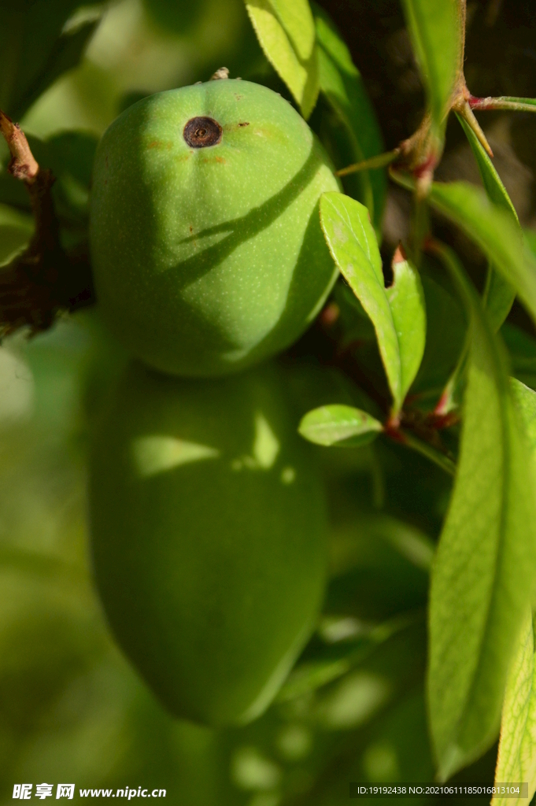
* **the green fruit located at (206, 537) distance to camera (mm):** 228
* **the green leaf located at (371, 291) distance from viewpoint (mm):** 180
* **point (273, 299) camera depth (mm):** 202
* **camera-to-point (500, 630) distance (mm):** 156
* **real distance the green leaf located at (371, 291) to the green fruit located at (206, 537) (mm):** 77
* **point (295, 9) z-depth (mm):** 194
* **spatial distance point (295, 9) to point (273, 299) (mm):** 56
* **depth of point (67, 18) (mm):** 246
